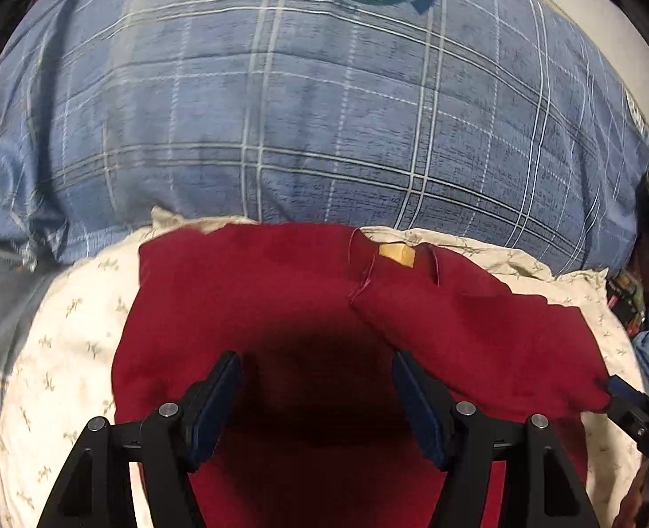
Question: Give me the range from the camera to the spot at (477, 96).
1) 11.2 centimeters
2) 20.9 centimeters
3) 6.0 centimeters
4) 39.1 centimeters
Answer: 2) 20.9 centimeters

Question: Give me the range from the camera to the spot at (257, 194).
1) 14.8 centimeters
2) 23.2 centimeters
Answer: 2) 23.2 centimeters

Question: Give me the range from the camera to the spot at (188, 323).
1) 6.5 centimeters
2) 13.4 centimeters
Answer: 2) 13.4 centimeters

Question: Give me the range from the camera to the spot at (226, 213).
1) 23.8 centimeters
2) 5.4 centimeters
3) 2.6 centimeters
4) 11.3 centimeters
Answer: 1) 23.8 centimeters

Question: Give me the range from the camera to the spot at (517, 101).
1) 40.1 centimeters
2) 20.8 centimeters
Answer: 2) 20.8 centimeters

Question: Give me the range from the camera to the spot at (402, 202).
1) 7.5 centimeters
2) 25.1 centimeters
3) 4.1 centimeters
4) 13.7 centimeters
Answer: 2) 25.1 centimeters

